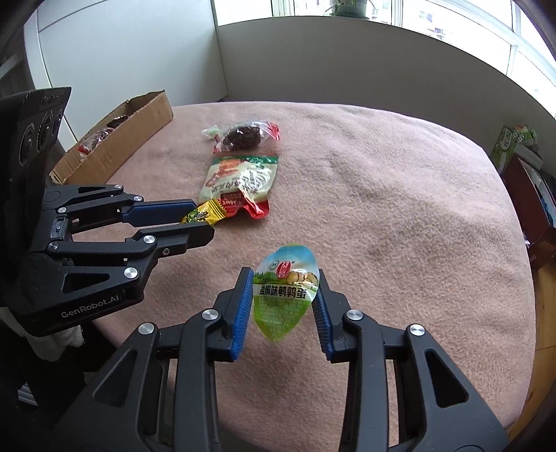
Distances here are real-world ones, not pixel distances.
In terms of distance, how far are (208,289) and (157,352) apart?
0.095 m

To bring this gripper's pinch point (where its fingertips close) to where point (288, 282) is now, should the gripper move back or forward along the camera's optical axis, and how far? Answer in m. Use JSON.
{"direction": "back", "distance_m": 0.029}

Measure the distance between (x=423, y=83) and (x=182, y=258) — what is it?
2.549 feet

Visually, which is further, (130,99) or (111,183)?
(130,99)

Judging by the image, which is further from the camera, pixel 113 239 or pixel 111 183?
pixel 111 183

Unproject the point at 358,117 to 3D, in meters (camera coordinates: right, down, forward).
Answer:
(0.121, -0.156, 0.285)

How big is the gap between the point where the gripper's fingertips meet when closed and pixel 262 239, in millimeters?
54

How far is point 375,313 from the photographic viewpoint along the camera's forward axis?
128 millimetres

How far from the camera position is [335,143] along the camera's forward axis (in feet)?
0.801

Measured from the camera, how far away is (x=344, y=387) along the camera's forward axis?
10.0 centimetres

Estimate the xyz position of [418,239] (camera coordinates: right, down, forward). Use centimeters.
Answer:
(12.1, 1.7, 15.6)

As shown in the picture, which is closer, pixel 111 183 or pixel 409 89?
pixel 111 183

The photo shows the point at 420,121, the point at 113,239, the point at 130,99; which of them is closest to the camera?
the point at 113,239

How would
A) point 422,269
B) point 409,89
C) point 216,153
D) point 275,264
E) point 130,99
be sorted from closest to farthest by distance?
1. point 275,264
2. point 422,269
3. point 216,153
4. point 130,99
5. point 409,89

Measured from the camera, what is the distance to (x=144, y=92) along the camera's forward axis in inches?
16.98

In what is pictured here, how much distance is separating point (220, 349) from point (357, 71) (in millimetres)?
758

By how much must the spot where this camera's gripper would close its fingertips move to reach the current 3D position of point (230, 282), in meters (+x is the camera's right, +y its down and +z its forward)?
(-0.038, 0.011, 0.026)

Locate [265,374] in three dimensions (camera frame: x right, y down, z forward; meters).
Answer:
(-0.009, 0.100, 0.112)

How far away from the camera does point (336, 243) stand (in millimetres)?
166

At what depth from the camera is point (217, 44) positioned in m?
0.592

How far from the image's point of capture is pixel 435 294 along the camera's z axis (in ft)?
0.419

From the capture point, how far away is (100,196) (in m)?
0.122

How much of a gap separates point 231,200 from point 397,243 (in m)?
0.151

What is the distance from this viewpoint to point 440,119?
20.39 inches

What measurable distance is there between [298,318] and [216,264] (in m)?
0.096

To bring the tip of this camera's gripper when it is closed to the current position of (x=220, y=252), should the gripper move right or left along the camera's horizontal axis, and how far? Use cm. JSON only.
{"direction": "left", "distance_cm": 5.0}

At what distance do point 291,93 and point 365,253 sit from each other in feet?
2.373
